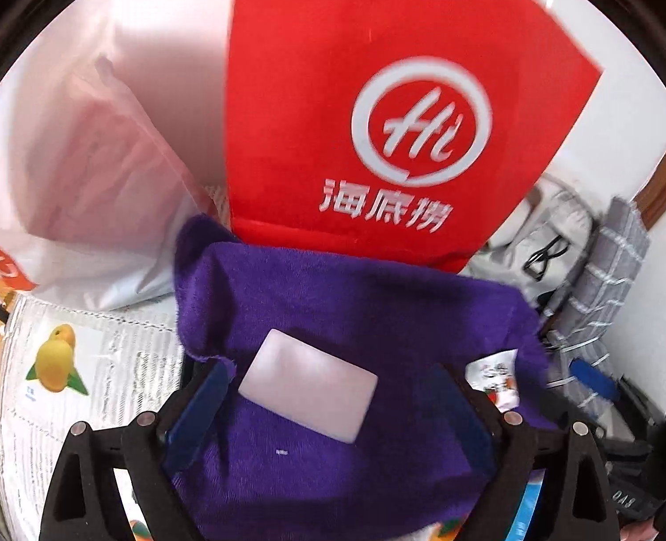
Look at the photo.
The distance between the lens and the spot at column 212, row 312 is 7.0 inches.
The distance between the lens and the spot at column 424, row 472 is 6.4 inches.
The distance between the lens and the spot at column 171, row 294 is 7.9 inches.
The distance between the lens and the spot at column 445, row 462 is 6.7 inches.
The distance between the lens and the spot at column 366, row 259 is 8.8 inches.
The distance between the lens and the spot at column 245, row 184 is 6.7 inches.
